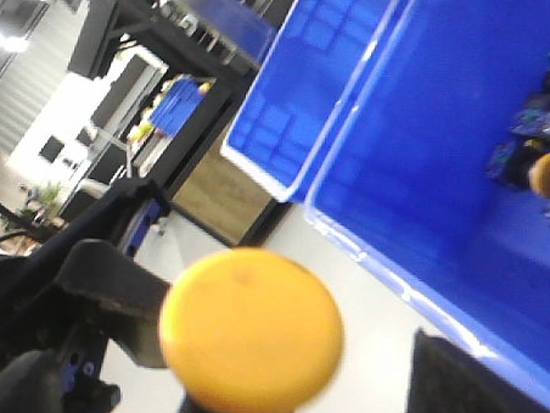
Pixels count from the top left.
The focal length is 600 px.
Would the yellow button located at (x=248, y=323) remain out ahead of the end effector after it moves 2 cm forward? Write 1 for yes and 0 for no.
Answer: 0
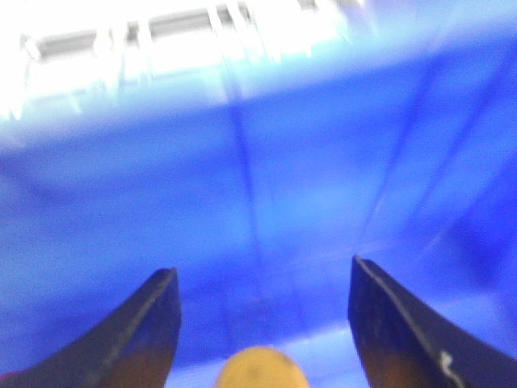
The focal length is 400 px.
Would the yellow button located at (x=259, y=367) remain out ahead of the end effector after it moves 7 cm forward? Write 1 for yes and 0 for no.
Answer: 0
